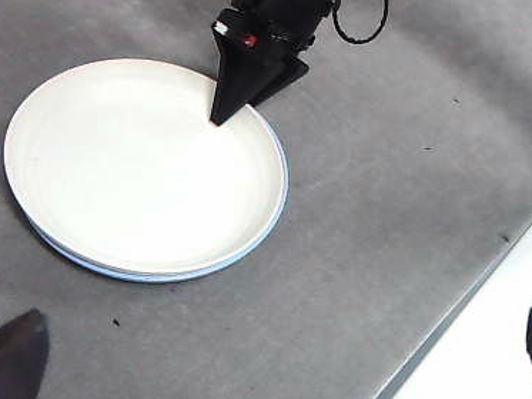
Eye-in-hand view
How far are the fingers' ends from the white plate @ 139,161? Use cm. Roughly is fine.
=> 40 cm.
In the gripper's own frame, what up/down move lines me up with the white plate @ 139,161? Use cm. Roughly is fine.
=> 10 cm down.
